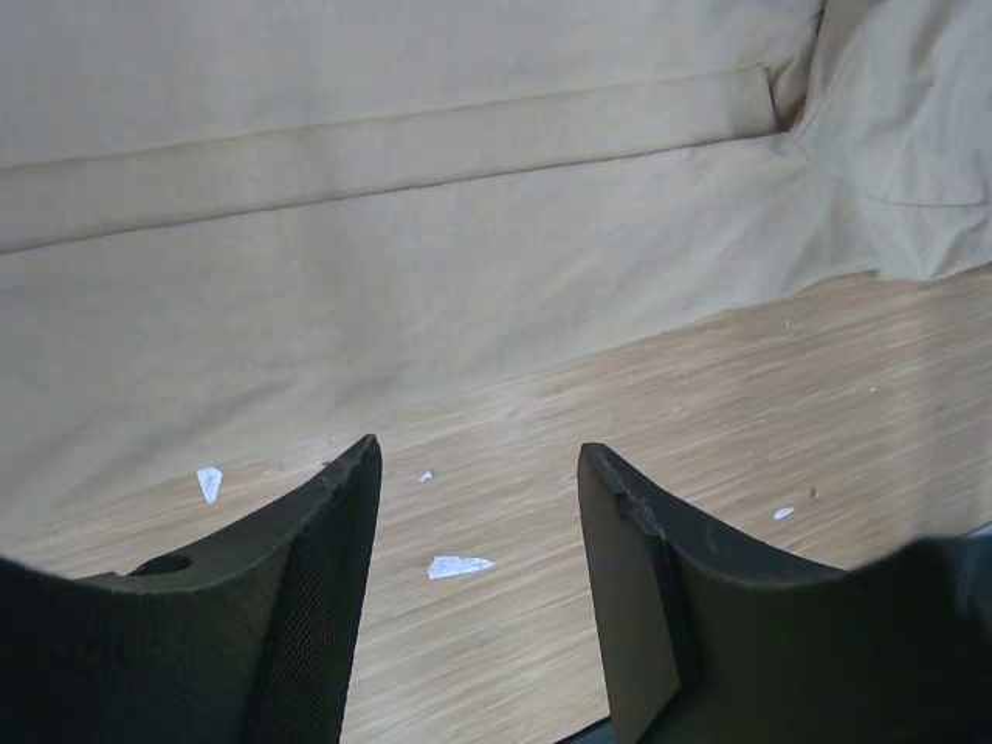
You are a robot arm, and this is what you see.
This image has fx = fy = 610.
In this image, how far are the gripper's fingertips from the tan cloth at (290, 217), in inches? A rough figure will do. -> 5 inches.
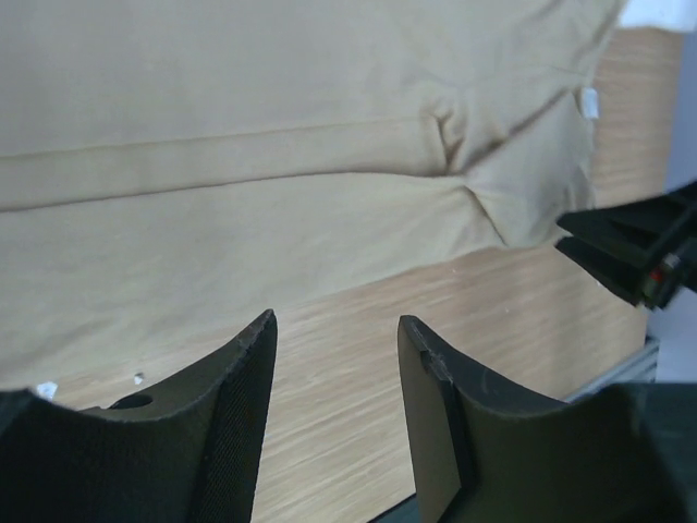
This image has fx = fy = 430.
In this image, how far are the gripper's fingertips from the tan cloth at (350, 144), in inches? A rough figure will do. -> 8 inches.
